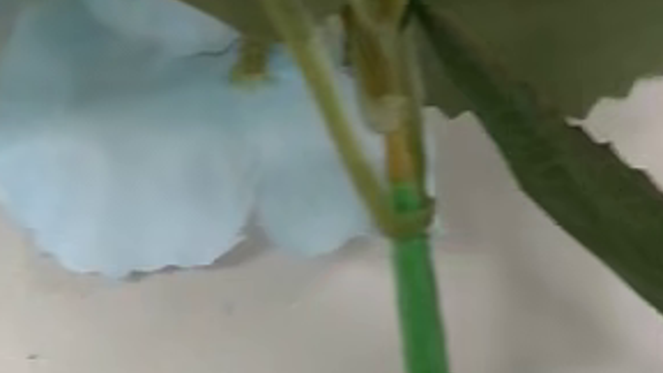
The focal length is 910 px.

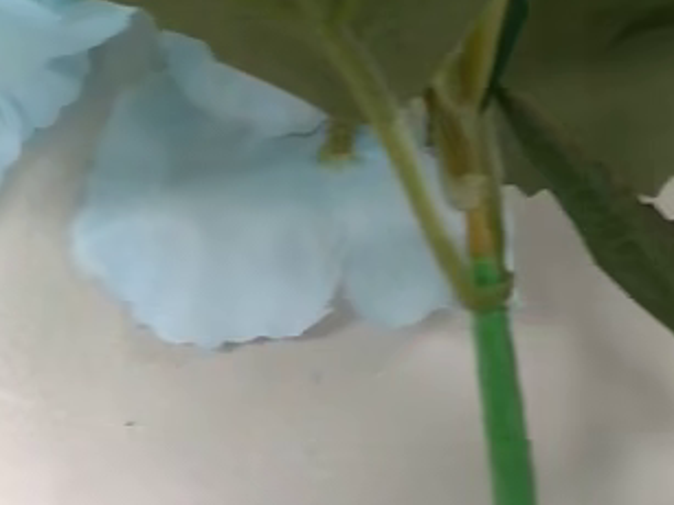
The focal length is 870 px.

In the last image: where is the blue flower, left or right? left
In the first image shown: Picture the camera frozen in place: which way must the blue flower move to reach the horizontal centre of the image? right
